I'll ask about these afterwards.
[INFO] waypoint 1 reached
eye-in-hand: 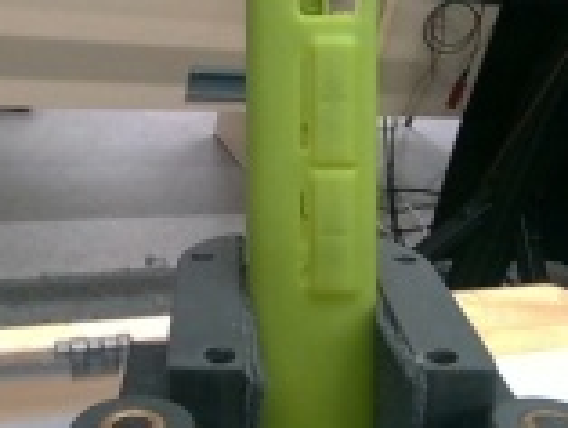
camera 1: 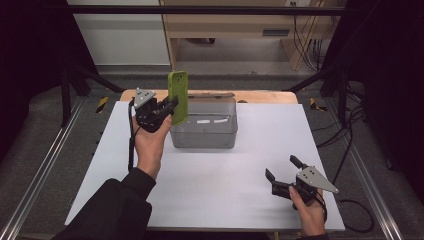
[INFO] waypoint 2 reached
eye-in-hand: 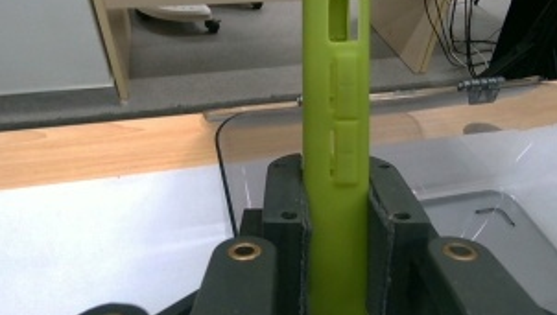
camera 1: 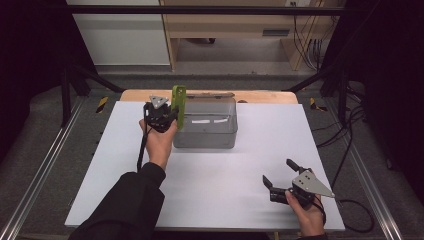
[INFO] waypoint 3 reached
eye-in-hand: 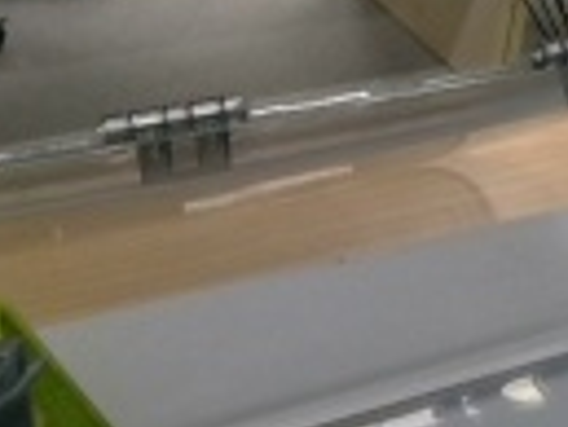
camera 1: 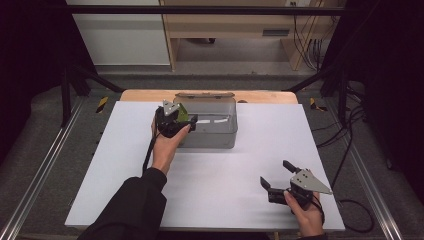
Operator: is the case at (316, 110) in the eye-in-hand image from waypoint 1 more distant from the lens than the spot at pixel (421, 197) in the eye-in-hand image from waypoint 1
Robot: No
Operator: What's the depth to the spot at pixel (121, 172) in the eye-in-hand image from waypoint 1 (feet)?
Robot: 6.4
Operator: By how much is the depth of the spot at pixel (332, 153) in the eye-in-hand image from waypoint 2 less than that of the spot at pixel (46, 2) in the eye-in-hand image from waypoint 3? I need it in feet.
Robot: 6.3
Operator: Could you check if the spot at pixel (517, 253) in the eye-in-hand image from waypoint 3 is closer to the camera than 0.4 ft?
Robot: No
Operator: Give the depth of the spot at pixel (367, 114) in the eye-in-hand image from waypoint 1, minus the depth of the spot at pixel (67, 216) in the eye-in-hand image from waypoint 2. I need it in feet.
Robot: -0.6
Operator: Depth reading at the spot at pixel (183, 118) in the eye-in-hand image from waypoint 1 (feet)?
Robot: 7.7
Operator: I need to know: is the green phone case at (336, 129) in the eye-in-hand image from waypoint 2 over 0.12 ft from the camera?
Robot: Yes
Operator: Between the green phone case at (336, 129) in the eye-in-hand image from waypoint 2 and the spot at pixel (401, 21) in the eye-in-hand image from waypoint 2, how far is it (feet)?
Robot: 5.9
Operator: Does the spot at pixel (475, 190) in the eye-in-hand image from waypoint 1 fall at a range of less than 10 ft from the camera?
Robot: Yes
